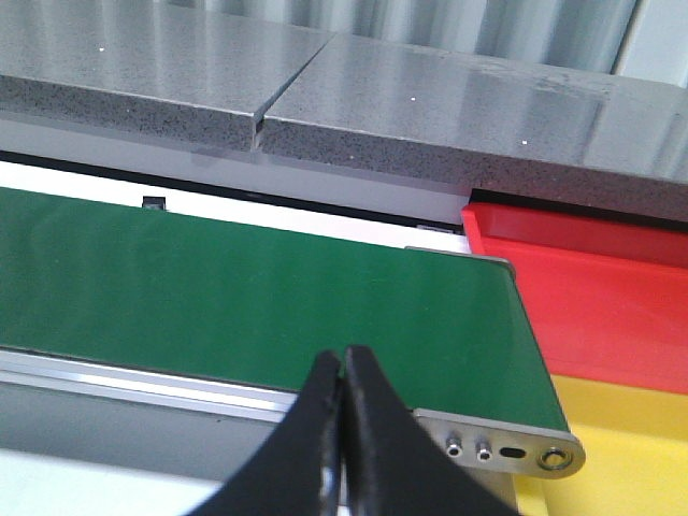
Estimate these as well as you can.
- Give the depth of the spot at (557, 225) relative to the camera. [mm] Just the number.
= 537
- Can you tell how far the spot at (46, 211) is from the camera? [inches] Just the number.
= 14.0
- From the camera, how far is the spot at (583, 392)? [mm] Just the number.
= 336
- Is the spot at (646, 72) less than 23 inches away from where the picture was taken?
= no
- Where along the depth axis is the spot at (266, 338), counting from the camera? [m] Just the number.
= 0.275
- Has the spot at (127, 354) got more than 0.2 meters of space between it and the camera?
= yes
